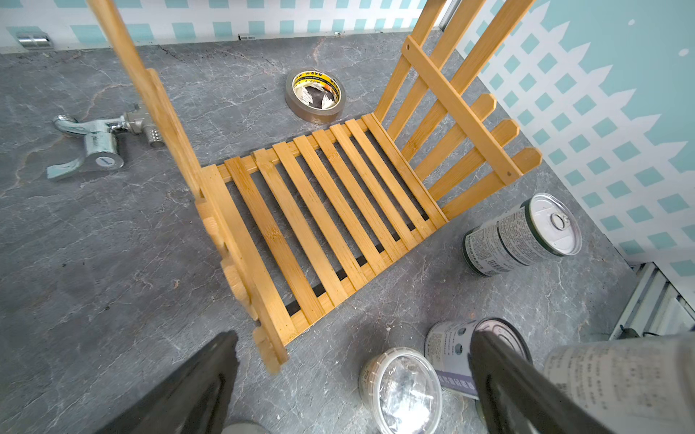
what depth is the metal tap fitting at (94,143) at
Measure in cm. Answer: 25.4
Please compute the straight-line distance between pixel (434,245) and the wooden shelf at (340,208). Measure in cm. Answer: 15.5
Tell me the distance from the viewpoint to the tape roll at (316,95). Measure in cm. Answer: 41.0
What's the depth to the wooden shelf at (340,208)? Measure in cm. Answer: 32.4
How long would a straight line from pixel (372,359) to the tape roll at (316,95) be? Measure in cm. Answer: 37.3
Say how far the metal tap fitting at (94,143) is from pixel (165,368). Measure in cm. Answer: 22.7
How far does pixel (272,266) lie from the point of view of this shot? Measure in cm. Answer: 28.2
